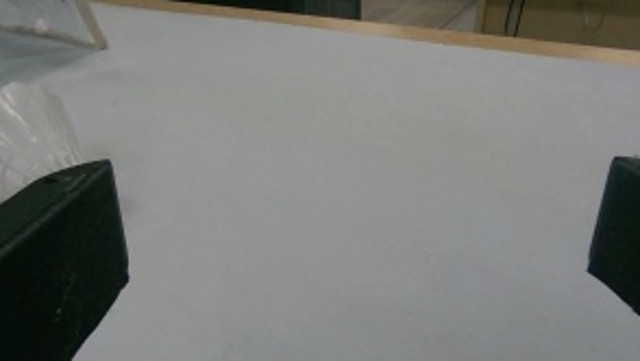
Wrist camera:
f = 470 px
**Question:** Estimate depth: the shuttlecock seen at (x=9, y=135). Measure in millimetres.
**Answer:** About 221 mm from the camera.

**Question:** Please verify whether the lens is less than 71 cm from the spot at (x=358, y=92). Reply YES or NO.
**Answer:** YES.

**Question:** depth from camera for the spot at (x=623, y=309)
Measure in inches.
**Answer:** About 6.7 in from the camera.

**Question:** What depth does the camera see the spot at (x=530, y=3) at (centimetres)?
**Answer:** 132.4 cm.

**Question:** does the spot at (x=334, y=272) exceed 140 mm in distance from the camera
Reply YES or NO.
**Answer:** YES.

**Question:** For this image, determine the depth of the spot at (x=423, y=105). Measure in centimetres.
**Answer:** That's 31.7 cm.

